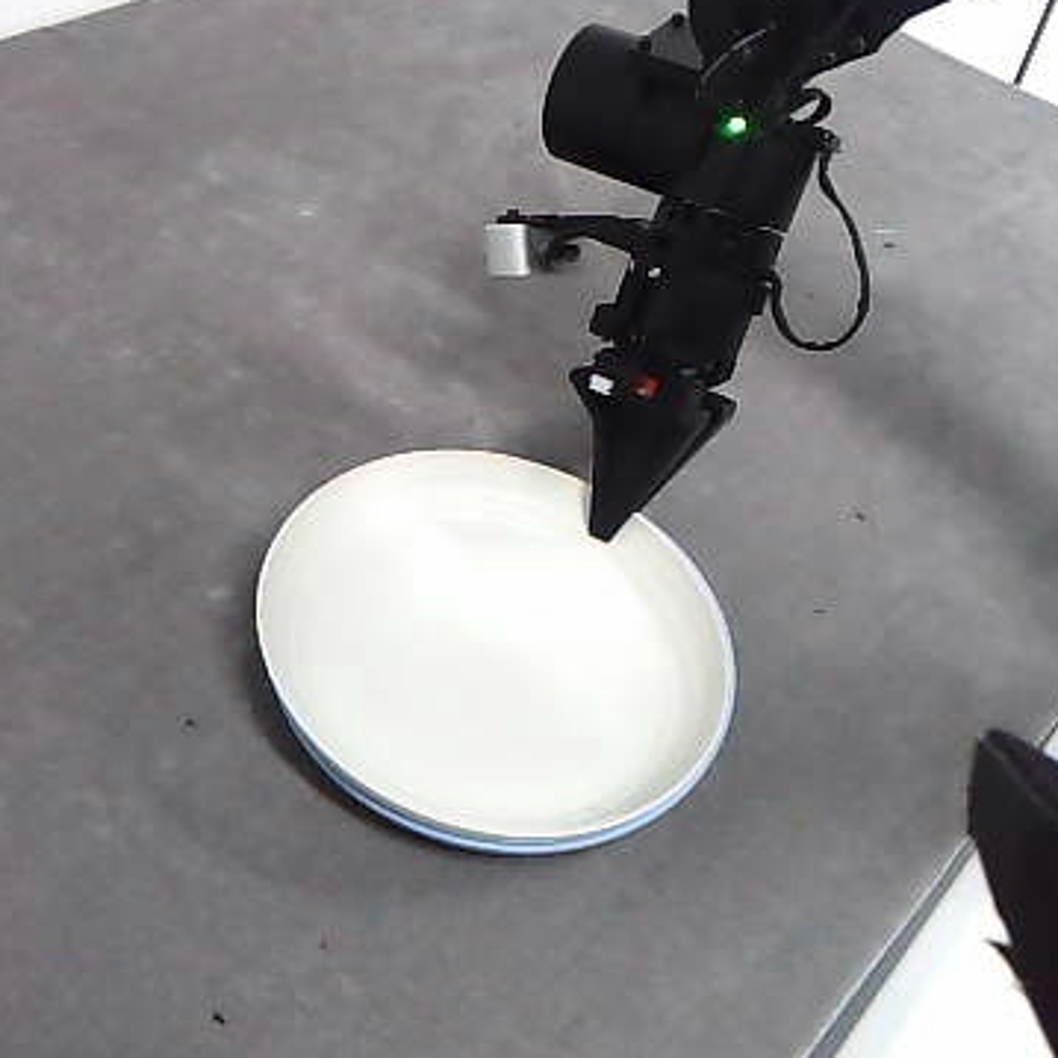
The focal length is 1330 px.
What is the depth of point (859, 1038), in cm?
49.1
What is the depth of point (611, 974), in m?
0.494
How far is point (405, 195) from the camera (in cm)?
85.0
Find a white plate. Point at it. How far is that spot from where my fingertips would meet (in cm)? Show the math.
Where the fingertips would meet: pixel (492, 777), depth ≈ 12.3 cm
White plate: pixel (508, 676), depth ≈ 57.5 cm
Forward = object depth - fingertip depth = 57.5 - 12.3 = 45.2 cm
Right of the fingertips ≈ 1.0 cm
Down from the fingertips ≈ 6.6 cm
Straight-line distance = √(forward² + right² + down²) = √(45.2² + 1.0² + 6.6²) = 45.7 cm
